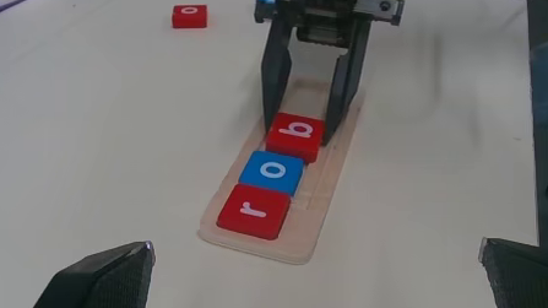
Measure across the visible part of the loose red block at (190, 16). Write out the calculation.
Physical size ~ 2.7 cm
Edge pixels: (172, 16), (207, 16)
Size in the image = 207 - 172 = 35 px
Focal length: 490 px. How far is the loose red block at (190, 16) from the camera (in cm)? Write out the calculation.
Distance = focal length * physical size / size in the image = 490 * 2.7 / 35 = 37.8 cm
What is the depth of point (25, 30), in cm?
37.0
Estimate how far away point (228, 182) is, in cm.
24.8
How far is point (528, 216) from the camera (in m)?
0.237
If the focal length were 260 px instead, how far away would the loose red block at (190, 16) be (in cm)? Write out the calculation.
Distance = focal length * physical size / size in the image = 260 * 2.7 / 35 = 20.1 cm
